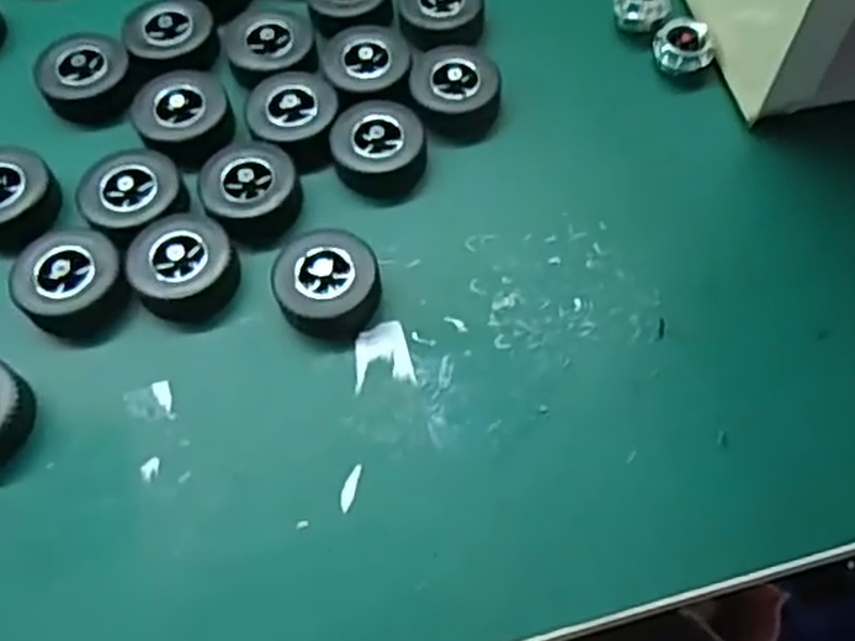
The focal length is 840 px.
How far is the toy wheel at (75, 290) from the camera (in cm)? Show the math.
Edge pixels: (8, 288), (128, 288)
Real size ~ 4.4 cm
Size in the image = 128 - 8 = 120 px
Depth = focal length * real size / size in the image = 840 * 4.4 / 120 = 30.8 cm
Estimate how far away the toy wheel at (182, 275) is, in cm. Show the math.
Edge pixels: (125, 267), (240, 267)
Real size ~ 4.3 cm
Size in the image = 240 - 125 = 115 px
Depth = focal length * real size / size in the image = 840 * 4.3 / 115 = 31.4 cm
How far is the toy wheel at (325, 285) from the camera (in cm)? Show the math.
Edge pixels: (325, 228), (326, 340)
Real size ~ 4.1 cm
Size in the image = sqrt((326 - 325)**2 + (340 - 228)**2) = 112 px
Depth = focal length * real size / size in the image = 840 * 4.1 / 112 = 30.7 cm
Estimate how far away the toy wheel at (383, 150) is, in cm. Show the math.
Edge pixels: (379, 100), (379, 199)
Real size ~ 4.1 cm
Size in the image = 199 - 100 = 99 px
Depth = focal length * real size / size in the image = 840 * 4.1 / 99 = 34.8 cm
